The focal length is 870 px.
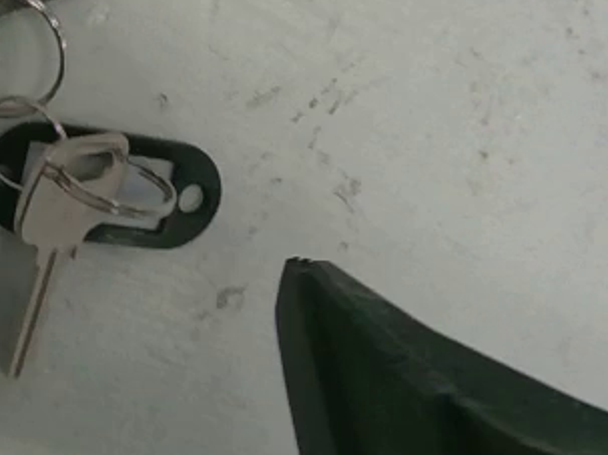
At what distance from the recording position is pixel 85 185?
0.158 meters

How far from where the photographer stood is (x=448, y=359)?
102 millimetres

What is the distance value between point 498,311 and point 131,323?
9.4cm

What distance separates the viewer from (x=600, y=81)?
21.7 centimetres

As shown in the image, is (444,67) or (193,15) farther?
(444,67)

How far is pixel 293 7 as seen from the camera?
17.3 centimetres

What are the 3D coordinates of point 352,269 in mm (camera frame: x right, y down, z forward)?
(10, 9, 201)

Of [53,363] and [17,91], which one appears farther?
[53,363]

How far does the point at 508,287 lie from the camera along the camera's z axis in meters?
0.225

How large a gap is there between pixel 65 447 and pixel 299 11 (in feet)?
0.336

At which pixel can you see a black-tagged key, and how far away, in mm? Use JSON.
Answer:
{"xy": [85, 189], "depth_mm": 159}

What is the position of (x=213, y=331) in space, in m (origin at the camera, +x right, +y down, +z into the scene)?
(-0.020, 0.022, 0.189)

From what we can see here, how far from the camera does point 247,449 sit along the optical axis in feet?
0.669

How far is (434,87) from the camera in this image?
19.5 centimetres

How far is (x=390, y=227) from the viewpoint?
7.95 inches

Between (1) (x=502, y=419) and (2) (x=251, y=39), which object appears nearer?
(1) (x=502, y=419)

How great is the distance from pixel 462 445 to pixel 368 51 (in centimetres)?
11.8

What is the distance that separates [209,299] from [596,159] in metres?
0.102
